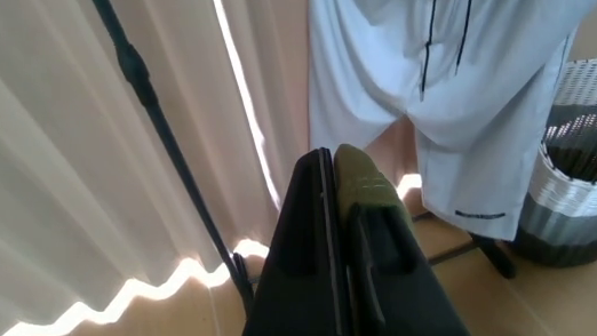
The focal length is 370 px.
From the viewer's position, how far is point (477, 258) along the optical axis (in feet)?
3.504

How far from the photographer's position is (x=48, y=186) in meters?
0.864

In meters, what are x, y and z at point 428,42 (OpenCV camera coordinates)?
(0.251, -0.243, 0.728)

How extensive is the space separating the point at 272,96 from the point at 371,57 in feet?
0.821

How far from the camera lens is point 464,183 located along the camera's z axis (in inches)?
36.78

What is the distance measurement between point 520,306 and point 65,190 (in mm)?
1185

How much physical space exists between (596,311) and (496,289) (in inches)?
9.41

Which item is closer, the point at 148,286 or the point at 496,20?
the point at 496,20

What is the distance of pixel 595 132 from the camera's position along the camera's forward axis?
116.4 cm

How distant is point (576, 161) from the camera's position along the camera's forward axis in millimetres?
1228

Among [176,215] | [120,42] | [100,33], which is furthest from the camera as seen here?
[176,215]

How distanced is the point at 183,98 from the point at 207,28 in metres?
0.164

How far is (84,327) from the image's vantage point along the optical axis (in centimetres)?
114.1

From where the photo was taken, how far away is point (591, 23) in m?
1.064

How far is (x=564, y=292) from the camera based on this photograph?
3.208 feet

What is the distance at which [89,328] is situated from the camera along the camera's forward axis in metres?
1.136

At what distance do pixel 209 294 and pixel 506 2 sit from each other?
1.060m

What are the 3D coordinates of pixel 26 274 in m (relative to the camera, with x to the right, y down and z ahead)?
(-0.728, 0.287, 0.990)

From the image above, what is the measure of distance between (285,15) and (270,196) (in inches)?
21.58

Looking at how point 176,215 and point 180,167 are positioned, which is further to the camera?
point 176,215

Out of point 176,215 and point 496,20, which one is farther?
point 176,215

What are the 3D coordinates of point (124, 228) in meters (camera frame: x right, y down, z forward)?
(-0.472, 0.163, 1.003)

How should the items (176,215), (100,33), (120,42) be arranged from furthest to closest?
(176,215) → (100,33) → (120,42)
